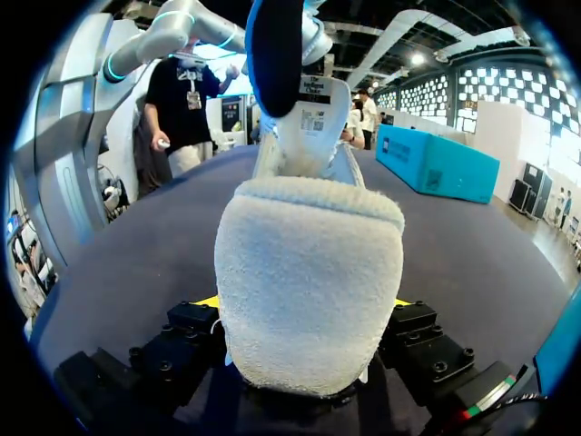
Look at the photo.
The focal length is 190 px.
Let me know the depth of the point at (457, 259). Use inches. The point at (457, 259) sits about 7.3 in away.
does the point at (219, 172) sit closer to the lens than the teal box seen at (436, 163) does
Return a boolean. False
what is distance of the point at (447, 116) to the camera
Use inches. About 166.6 in.
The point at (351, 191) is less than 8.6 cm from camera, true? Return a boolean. True
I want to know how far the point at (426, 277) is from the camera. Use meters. Around 0.167 m.
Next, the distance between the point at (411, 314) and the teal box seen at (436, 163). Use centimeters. 40.8 cm or so.
